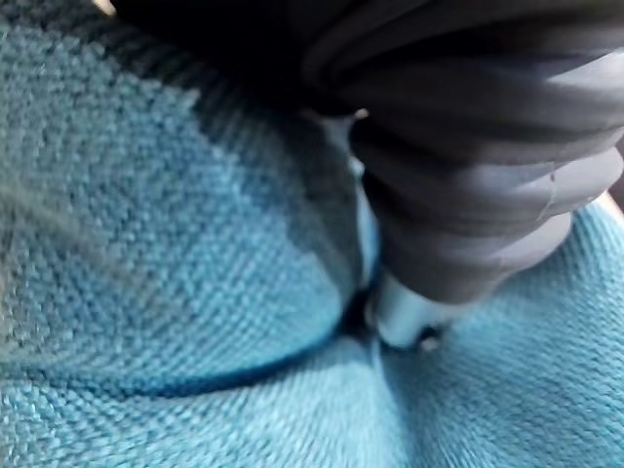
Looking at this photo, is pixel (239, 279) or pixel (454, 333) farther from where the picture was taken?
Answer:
Pixel (454, 333) is farther.
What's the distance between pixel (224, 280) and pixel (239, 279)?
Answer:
It comes to 0.1 inches.
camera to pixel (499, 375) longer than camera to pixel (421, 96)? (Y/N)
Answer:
Y
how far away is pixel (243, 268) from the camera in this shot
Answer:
Its depth is about 2.5 inches.
